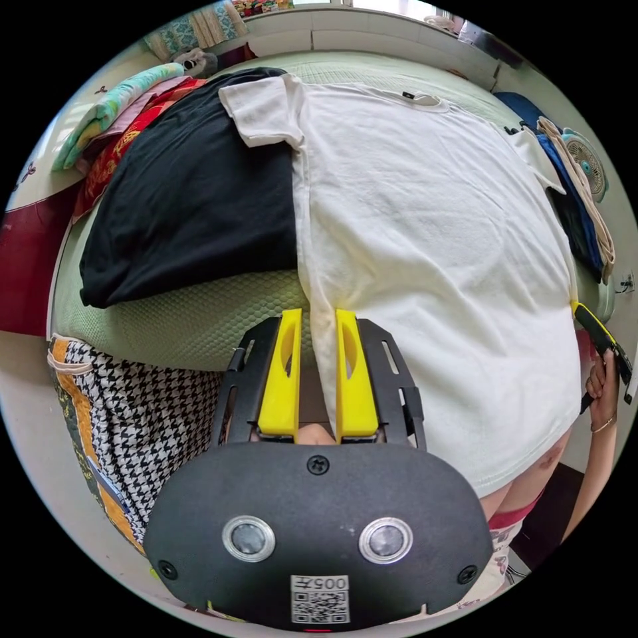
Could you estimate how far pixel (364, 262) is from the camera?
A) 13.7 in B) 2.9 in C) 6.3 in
C
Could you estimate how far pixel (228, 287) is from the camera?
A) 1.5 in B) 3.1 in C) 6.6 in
C
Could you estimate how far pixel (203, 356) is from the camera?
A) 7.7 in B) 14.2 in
A
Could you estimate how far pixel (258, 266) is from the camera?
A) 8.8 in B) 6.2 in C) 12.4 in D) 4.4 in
B
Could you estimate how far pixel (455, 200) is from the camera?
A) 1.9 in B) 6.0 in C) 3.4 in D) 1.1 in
B
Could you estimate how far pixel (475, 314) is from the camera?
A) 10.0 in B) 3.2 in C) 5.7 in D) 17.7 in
C
